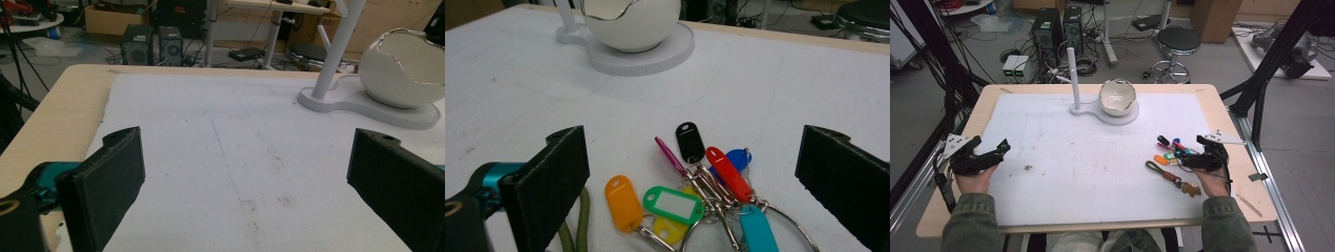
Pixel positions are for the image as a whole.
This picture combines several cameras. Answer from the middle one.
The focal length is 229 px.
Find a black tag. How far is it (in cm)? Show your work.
Pixel: (690, 141)
Edge pixels: (678, 146), (700, 139)
Apparent span = √((700 - 678)² + (146 - 139)²) = 23 px
Physical span ≈ 2.1 cm
Distance from the camera = focal length · physical span / apparent span = 229 · 2.1 / 23 = 20.9 cm
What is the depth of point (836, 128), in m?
0.213
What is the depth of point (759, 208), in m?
0.156
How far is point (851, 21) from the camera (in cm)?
81.5
